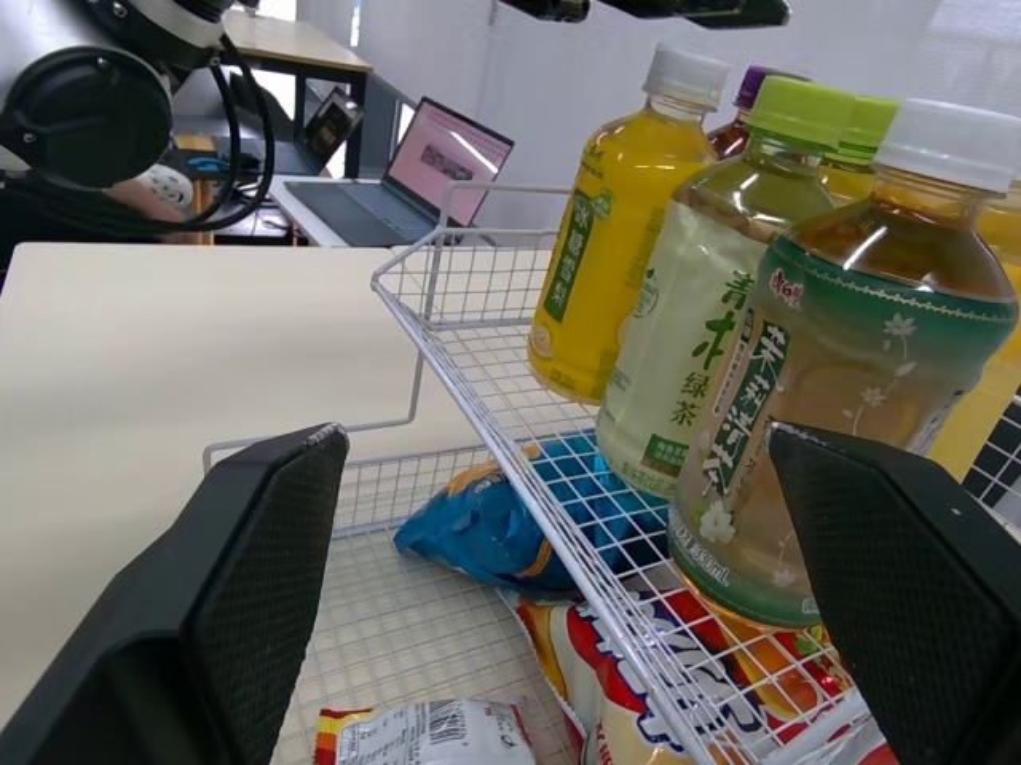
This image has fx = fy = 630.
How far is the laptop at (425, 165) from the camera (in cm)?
116.5
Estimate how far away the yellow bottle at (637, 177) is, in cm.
25.5
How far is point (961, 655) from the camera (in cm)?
6.1
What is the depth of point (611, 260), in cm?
25.2
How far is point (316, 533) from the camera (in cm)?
8.7
